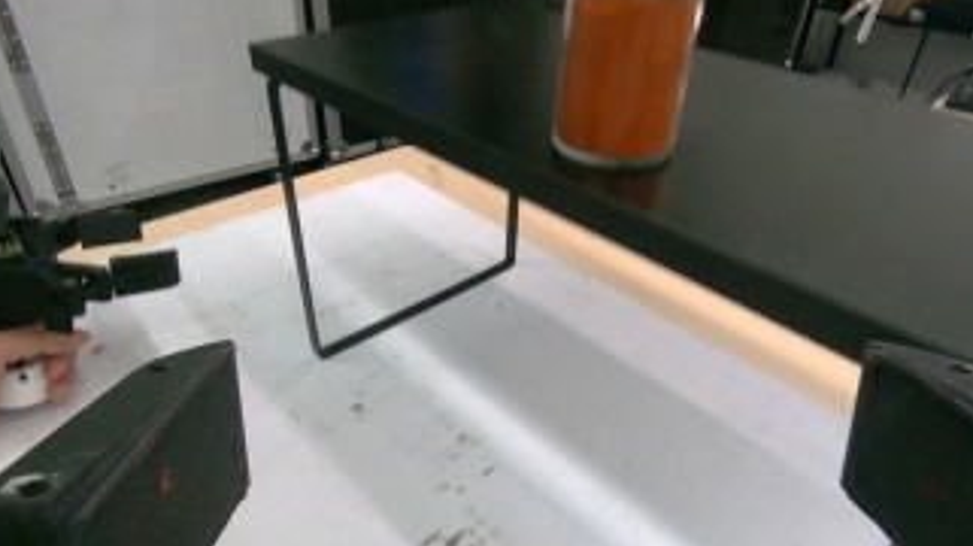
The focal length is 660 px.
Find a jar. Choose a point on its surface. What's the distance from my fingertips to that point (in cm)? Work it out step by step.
Where the fingertips would meet: at (533, 368), depth ≈ 11.2 cm
Jar: at (631, 4), depth ≈ 20.5 cm
Ahead = object depth - fingertip depth = 20.5 - 11.2 = 9.3 cm
Right of the fingertips ≈ 3.8 cm
Down from the fingertips ≈ -10.8 cm
Total distance = √(ahead² + right² + down²) = √(9.3² + 3.8² + (-10.8)²) = 14.8 cm
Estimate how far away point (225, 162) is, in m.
2.02
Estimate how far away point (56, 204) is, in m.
1.76
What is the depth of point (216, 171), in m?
2.01
